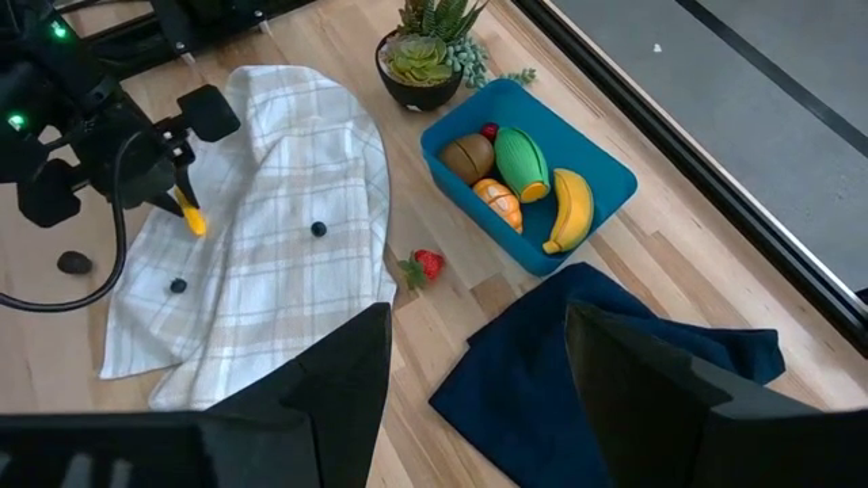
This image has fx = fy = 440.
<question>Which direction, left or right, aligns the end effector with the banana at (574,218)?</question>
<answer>right</answer>
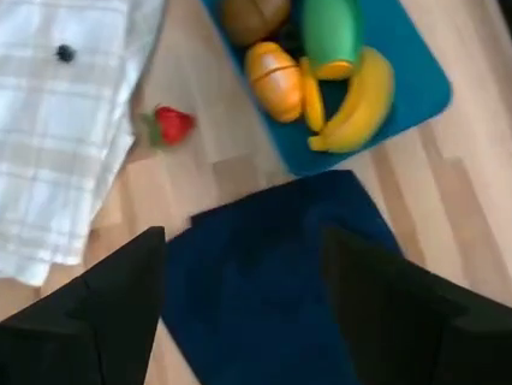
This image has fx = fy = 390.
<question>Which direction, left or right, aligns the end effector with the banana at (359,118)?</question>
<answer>right</answer>
